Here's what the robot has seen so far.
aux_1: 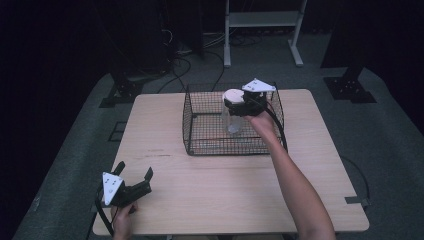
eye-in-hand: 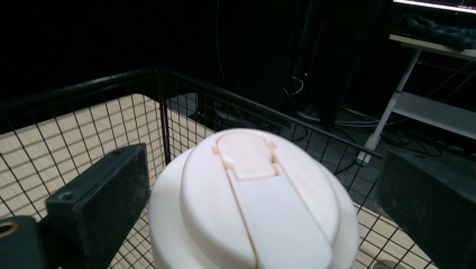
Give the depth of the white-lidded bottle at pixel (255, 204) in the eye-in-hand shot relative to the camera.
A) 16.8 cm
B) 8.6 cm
B) 8.6 cm
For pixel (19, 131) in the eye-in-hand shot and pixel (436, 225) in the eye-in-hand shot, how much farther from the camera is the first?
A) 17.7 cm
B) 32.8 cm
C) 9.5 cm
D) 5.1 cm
B) 32.8 cm
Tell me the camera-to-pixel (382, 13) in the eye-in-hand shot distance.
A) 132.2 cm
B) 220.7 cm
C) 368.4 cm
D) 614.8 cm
A) 132.2 cm
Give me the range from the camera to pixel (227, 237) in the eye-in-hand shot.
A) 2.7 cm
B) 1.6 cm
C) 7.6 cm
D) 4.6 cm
C) 7.6 cm
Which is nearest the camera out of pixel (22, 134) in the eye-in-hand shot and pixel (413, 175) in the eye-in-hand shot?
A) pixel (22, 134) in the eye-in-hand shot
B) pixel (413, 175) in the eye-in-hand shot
B) pixel (413, 175) in the eye-in-hand shot
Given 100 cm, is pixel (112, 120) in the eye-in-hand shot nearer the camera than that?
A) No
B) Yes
B) Yes
